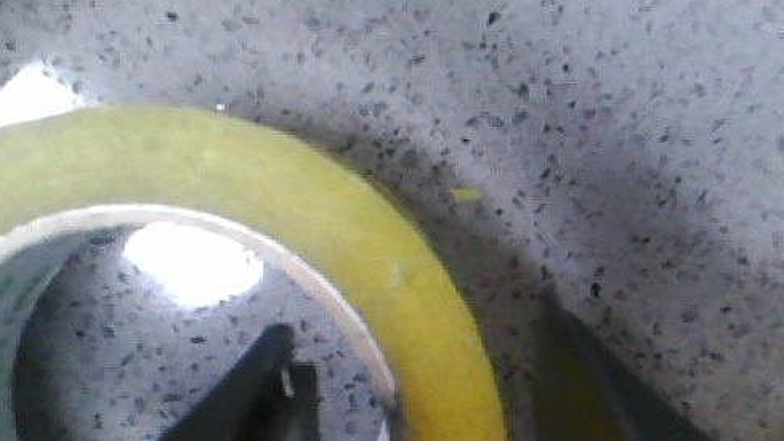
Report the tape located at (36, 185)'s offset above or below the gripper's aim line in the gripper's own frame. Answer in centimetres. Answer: up: 2.8
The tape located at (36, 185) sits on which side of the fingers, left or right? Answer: left
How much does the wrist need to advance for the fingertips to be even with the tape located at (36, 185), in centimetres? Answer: 0.7
